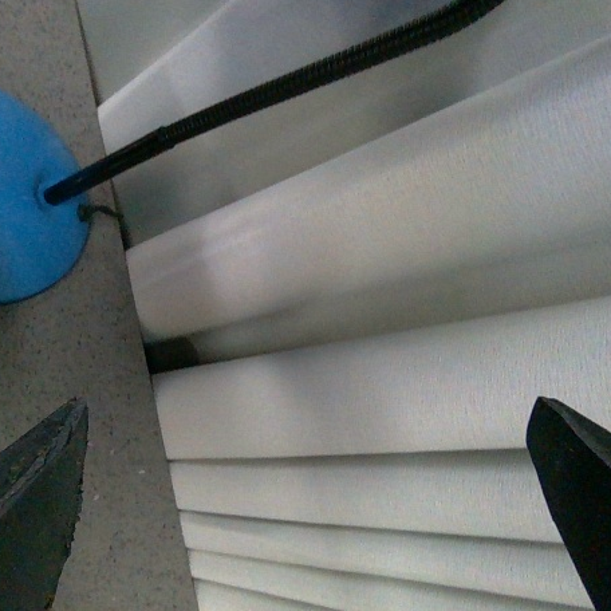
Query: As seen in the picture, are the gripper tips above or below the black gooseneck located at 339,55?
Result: below
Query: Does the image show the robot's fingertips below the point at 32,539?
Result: no
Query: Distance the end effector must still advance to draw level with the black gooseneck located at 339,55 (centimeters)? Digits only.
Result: 14.0
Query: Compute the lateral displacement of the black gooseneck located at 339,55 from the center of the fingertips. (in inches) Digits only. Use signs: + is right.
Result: +0.8
